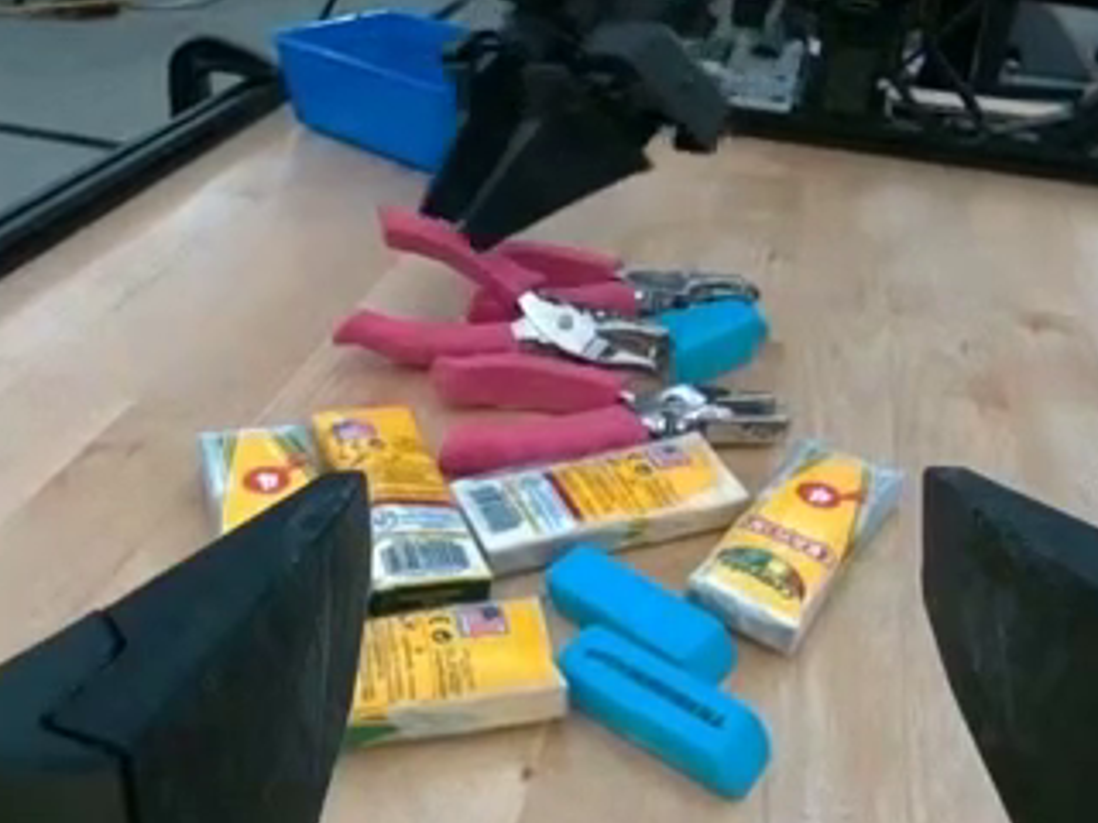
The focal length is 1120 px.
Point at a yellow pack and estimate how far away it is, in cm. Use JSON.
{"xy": [825, 502], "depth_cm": 35.8}
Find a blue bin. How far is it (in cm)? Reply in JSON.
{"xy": [368, 84], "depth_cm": 63.1}
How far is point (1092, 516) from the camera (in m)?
0.385
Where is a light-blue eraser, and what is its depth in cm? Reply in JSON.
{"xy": [636, 694], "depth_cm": 28.5}
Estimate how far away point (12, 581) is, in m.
0.323
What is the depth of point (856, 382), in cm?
45.8
